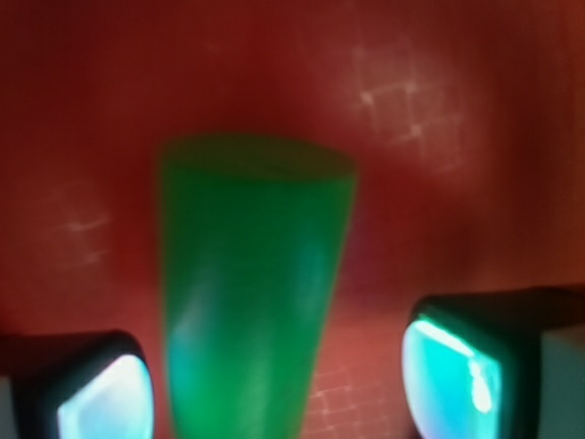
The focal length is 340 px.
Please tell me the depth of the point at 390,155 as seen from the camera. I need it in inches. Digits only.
2.9

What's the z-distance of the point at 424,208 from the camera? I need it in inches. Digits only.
3.1

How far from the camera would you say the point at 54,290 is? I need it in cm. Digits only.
8.1

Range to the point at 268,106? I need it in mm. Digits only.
68

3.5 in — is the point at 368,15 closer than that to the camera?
Yep.

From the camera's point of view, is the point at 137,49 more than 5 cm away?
Yep.

